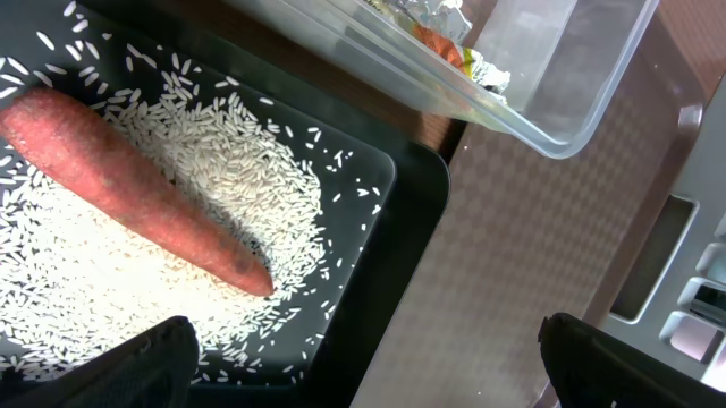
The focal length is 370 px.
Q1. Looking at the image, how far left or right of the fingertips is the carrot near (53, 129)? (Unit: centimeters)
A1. left by 10.6 centimeters

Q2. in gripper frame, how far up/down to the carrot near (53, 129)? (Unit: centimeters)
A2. up by 4.0 centimeters

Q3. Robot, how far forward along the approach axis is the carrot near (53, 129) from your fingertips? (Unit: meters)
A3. 0.052 meters

